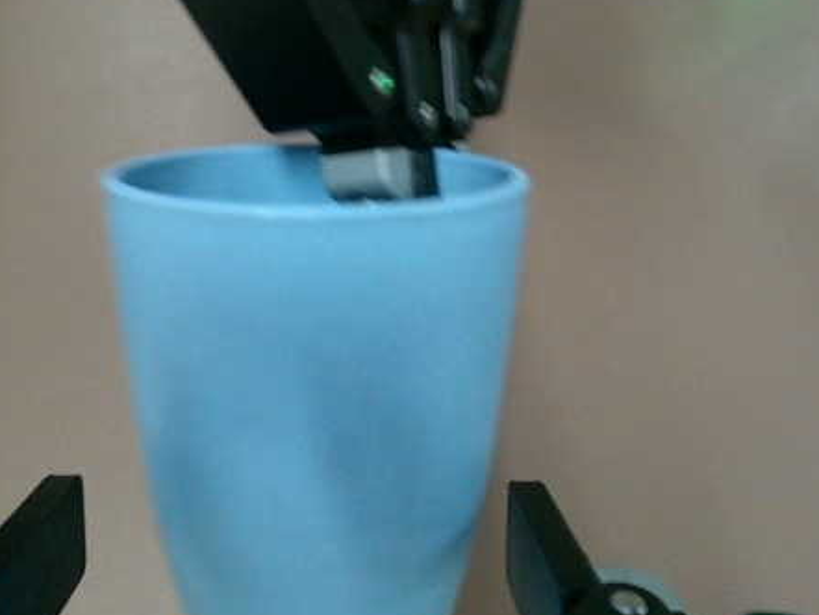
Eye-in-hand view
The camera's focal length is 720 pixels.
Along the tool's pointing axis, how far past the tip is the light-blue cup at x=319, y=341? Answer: 1.5 cm
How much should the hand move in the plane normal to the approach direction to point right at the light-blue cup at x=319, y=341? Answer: right 0.5 cm, then up 3.2 cm
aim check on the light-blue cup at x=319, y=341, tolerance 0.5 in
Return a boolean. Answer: false
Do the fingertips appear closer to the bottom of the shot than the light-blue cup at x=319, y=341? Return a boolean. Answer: true
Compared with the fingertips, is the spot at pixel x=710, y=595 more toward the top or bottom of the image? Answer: bottom
